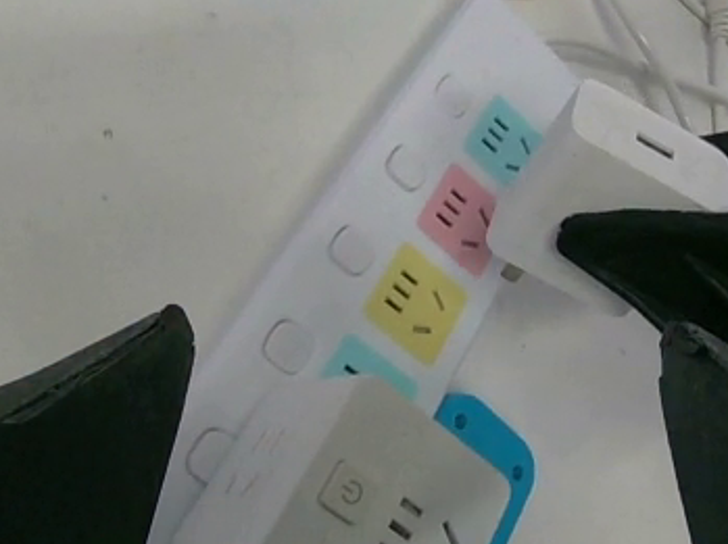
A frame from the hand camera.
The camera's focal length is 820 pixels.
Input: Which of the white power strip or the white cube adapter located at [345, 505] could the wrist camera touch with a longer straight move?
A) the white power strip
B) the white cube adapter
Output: A) the white power strip
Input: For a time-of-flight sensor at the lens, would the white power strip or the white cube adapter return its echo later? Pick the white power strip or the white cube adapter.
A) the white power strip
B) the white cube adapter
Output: A) the white power strip
